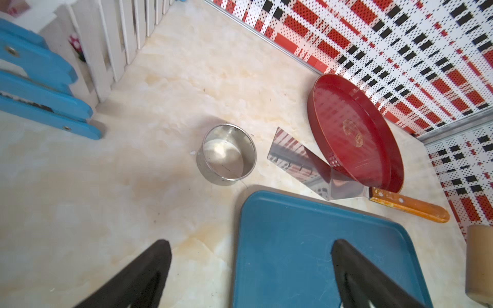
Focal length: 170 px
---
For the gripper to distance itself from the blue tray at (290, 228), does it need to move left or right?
Left.

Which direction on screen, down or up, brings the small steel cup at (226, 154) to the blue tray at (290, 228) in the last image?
Down.

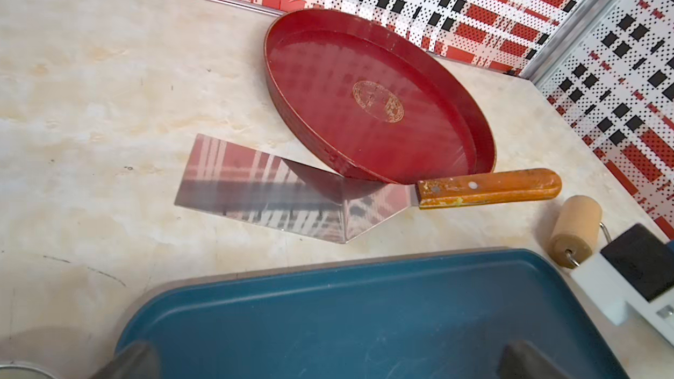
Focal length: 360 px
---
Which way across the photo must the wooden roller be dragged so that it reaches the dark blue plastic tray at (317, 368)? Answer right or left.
Left.

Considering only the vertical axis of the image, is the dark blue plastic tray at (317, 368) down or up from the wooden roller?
Down.

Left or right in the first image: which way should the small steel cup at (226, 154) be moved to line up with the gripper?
Right.

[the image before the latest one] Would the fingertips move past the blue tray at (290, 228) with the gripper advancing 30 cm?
Yes.

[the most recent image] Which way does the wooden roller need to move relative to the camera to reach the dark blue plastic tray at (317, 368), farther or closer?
Closer.

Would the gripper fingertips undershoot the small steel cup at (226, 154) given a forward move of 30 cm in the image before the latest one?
No.

